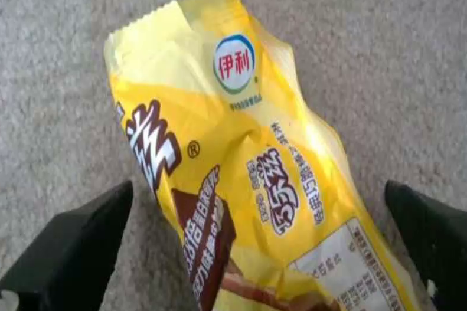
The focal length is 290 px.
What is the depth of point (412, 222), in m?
0.105
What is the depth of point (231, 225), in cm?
9.6
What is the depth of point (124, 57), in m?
0.095
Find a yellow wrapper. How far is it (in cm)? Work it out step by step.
Pixel: (244, 169)
Edges: (183, 253), (349, 169)
Size in pixels = sqrt((349 - 183)**2 + (253 - 169)**2) = 186 px
Actual size ~ 6.8 cm
Depth = focal length * actual size / size in pixels = 290 * 6.8 / 186 = 10.6 cm
